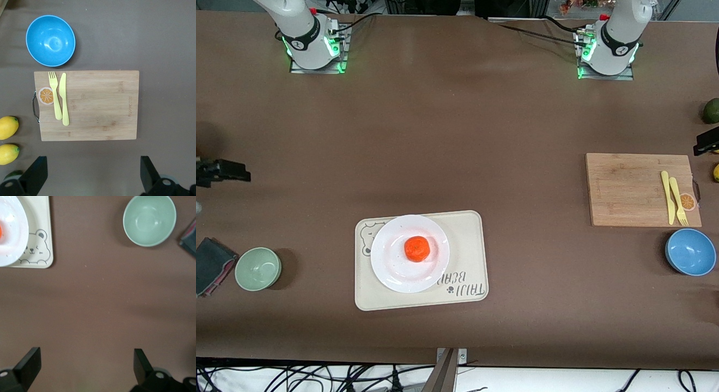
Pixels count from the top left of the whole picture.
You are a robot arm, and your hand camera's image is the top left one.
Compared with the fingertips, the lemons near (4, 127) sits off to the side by 297 mm left.
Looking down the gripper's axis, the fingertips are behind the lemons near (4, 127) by 314 mm.
